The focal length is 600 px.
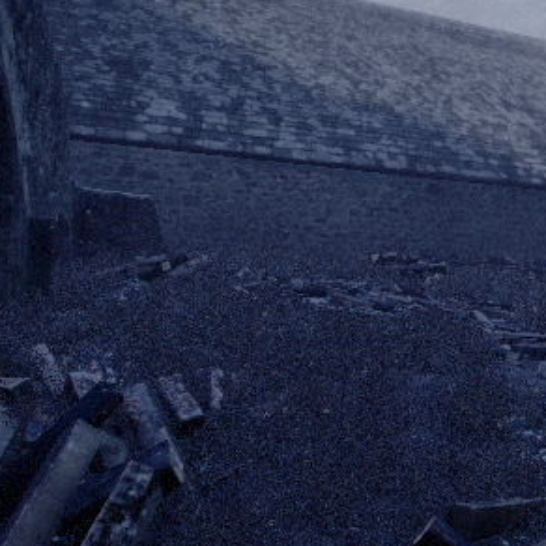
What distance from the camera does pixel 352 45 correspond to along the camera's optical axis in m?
19.6

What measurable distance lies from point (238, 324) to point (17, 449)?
4.06 metres

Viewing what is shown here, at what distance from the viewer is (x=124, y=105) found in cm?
1531

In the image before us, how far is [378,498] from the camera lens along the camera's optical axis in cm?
399

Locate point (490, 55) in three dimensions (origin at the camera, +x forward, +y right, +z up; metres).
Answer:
(21.95, 8.50, 8.51)

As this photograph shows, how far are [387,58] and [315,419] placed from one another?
17080 millimetres

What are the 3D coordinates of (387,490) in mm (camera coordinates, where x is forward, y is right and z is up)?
(4183, 824, -1508)

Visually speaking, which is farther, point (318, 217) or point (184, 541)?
point (318, 217)

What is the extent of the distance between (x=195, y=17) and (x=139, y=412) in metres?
16.2

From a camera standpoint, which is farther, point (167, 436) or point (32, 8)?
point (32, 8)

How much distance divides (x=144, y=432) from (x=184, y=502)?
1033 millimetres

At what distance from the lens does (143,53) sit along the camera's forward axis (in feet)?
54.8

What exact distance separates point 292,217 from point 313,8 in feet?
30.1

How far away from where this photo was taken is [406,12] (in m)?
22.1

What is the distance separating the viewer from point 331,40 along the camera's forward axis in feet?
64.1

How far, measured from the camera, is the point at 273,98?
663 inches

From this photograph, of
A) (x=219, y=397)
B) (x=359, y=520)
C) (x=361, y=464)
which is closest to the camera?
(x=359, y=520)

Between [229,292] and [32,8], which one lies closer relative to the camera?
[32,8]

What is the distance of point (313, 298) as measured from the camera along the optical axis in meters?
11.6

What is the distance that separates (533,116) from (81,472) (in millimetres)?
20003

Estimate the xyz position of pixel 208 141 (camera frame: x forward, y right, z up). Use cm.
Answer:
(1518, -153, 335)

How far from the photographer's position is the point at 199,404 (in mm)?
5215

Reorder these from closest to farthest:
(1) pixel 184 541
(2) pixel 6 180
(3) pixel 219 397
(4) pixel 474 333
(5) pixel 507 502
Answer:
(1) pixel 184 541
(5) pixel 507 502
(3) pixel 219 397
(2) pixel 6 180
(4) pixel 474 333
